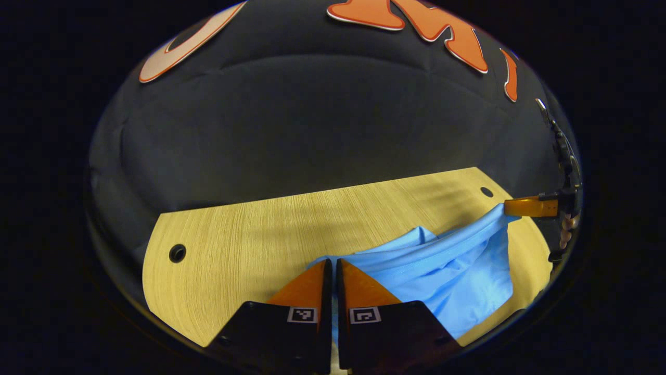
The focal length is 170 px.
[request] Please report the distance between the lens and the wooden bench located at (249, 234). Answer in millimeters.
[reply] 282 millimeters
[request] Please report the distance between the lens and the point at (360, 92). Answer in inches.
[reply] 8.3 inches
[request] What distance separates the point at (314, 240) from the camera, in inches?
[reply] 11.0 inches
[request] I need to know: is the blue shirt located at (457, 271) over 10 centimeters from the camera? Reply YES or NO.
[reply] YES
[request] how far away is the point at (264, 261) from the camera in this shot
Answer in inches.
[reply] 9.3 inches
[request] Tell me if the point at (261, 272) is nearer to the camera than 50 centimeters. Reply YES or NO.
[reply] YES
